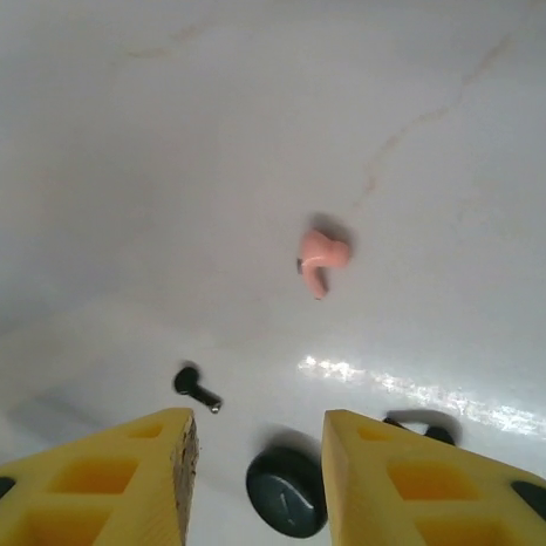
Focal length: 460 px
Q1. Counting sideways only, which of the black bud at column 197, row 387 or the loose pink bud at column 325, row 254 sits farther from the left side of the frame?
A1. The loose pink bud.

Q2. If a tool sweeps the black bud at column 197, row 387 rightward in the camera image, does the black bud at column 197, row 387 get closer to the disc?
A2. Yes.

